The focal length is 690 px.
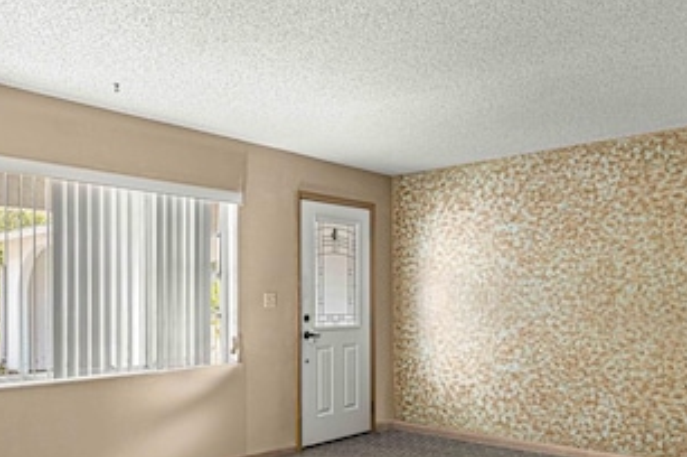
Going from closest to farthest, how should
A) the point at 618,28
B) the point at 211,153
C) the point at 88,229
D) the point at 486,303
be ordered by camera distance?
the point at 618,28 → the point at 88,229 → the point at 211,153 → the point at 486,303

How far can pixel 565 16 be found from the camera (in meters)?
3.18

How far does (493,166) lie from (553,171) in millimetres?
557

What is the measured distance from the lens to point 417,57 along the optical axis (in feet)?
11.9

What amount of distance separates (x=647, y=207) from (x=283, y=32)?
3331 mm

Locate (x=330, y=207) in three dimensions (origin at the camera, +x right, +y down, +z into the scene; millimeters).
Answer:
(-133, -167, 6184)

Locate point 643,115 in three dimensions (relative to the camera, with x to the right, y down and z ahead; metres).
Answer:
(1.97, -0.72, 4.85)

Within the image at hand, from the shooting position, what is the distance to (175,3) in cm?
295

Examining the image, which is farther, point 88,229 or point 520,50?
point 88,229

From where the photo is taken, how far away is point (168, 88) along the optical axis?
160 inches

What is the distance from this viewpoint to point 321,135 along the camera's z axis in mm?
5259

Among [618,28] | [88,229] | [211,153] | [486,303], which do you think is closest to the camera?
[618,28]

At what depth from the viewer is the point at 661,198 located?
5.27m

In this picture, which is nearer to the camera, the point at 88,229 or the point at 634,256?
the point at 88,229

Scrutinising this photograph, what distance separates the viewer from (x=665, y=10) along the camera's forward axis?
313cm

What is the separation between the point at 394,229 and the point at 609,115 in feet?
8.28

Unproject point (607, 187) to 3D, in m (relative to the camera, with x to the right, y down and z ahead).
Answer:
(2.01, -0.29, 5.55)

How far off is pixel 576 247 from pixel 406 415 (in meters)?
2.24

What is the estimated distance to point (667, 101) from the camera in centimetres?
454

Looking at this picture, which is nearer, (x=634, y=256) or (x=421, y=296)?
(x=634, y=256)

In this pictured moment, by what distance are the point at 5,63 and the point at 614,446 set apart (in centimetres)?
489

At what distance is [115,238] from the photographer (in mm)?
4402

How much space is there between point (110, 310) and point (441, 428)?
336 centimetres
